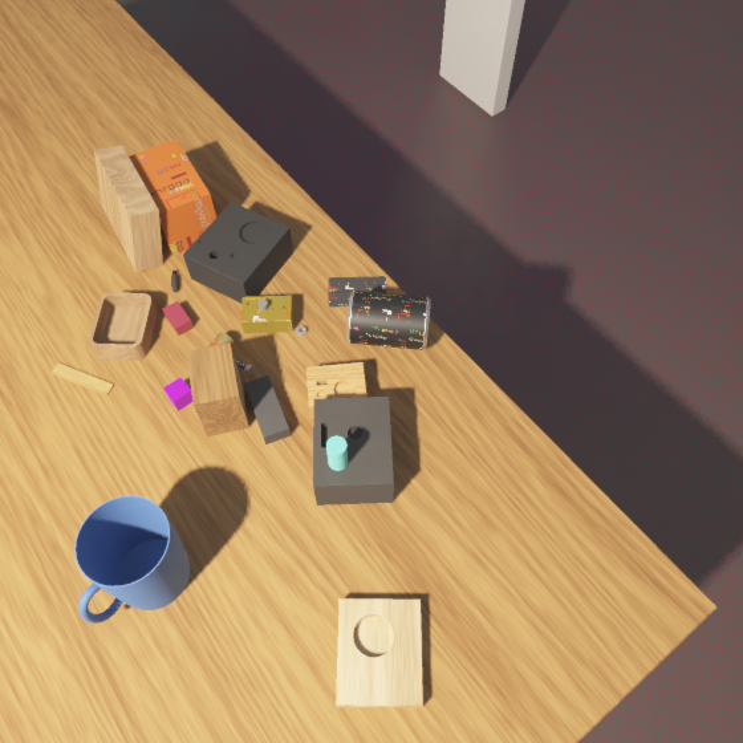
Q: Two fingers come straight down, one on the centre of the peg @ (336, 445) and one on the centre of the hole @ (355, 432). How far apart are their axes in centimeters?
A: 4.3
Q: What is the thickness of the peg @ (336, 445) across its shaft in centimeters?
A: 2.4
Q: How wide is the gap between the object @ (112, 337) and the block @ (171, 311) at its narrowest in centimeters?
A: 1.2
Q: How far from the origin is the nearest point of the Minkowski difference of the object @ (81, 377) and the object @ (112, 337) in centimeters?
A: 3.0
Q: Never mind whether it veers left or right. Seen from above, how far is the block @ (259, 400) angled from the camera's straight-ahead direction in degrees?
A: 22
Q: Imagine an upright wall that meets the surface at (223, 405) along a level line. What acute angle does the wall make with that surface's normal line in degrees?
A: 88
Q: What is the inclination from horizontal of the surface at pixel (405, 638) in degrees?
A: 0
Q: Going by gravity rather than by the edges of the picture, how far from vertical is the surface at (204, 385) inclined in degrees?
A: 90
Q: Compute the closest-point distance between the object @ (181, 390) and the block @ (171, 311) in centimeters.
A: 8.6
